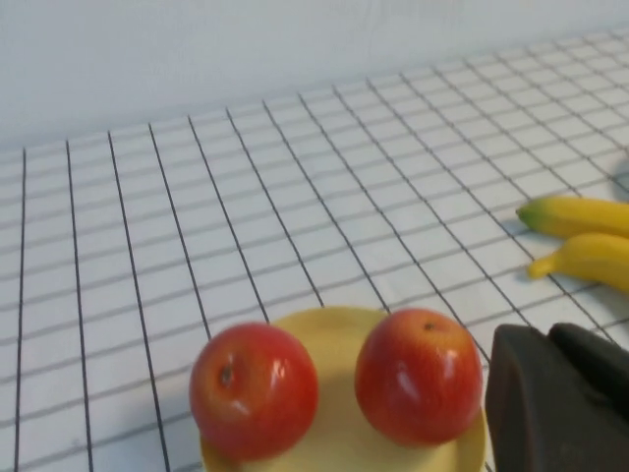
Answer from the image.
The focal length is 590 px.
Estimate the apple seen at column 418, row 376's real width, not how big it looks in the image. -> 7.7 centimeters
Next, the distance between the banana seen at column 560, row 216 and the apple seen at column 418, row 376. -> 25.1 centimeters
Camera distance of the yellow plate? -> 39.3 centimeters
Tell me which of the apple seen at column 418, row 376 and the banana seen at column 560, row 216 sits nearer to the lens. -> the apple
